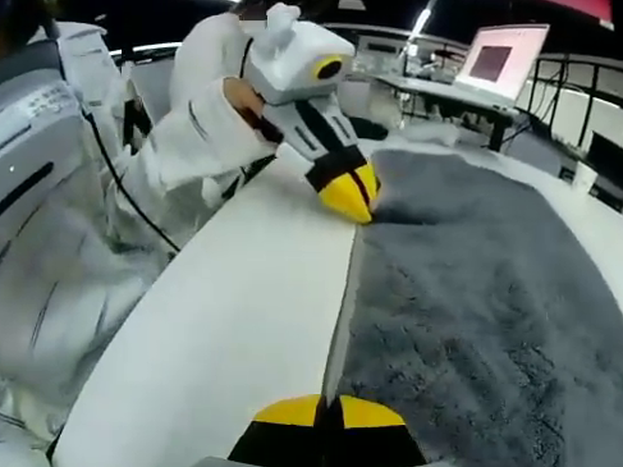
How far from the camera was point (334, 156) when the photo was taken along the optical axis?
0.23 metres

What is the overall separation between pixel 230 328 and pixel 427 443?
124 millimetres

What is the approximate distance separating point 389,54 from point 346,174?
6536 mm

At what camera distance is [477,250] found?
0.21 meters

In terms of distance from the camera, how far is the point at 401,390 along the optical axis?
0.11 metres

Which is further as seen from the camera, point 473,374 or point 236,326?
point 236,326

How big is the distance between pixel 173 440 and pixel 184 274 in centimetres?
12.0

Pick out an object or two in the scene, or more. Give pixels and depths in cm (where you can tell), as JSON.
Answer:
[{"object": "towel", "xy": [498, 338], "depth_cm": 13.2}, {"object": "laptop", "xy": [508, 54]}]

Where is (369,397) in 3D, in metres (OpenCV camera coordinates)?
(0.027, 0.077, 0.109)

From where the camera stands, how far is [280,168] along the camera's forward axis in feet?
1.15

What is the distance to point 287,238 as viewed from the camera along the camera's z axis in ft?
0.72

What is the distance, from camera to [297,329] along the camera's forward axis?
149mm

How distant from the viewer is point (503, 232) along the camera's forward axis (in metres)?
0.23

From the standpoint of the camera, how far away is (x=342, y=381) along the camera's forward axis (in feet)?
0.39

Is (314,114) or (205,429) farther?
(314,114)

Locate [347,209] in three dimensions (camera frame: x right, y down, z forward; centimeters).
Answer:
(3.0, -2.1, 23.0)

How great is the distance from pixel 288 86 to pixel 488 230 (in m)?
0.23
